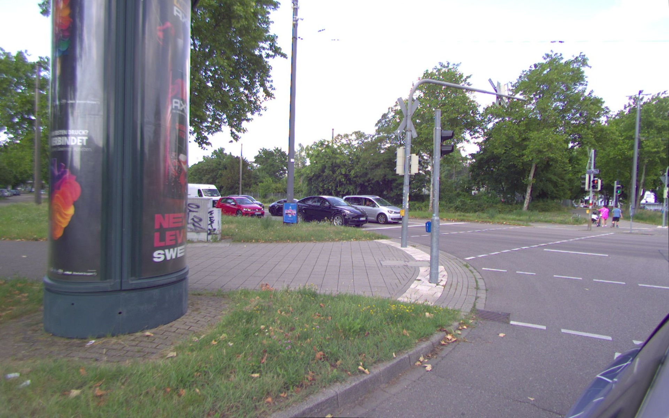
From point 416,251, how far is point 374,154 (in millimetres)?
29438

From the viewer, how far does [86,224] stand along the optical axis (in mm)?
3651

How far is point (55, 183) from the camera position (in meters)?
3.76

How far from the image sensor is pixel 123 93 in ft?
12.0

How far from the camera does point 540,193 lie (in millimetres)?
44842

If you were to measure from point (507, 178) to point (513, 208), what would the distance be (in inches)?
131

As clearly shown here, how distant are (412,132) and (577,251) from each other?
616 cm

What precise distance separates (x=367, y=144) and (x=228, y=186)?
1483 inches

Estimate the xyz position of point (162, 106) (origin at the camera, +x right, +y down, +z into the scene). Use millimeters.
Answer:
(-1928, -1094, 3994)

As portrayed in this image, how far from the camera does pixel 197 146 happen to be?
14452mm

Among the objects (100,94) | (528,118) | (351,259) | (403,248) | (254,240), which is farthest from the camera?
(528,118)

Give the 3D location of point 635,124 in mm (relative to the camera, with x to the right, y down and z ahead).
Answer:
(33350, -8413, 37762)

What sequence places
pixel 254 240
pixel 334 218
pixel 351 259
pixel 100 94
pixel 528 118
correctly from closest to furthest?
pixel 100 94, pixel 351 259, pixel 254 240, pixel 334 218, pixel 528 118

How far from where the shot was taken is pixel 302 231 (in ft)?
41.7

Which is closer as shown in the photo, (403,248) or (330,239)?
(403,248)

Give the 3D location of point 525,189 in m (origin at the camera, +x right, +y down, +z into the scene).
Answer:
(22.07, -1.67, 39.08)

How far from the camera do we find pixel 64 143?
3.72 meters

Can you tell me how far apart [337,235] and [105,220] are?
9.70 meters

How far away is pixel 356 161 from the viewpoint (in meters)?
42.6

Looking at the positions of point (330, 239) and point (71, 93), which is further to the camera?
point (330, 239)

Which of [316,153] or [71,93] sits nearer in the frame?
[71,93]

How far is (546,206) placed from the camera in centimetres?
3845

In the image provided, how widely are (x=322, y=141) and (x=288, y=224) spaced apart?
29989 millimetres
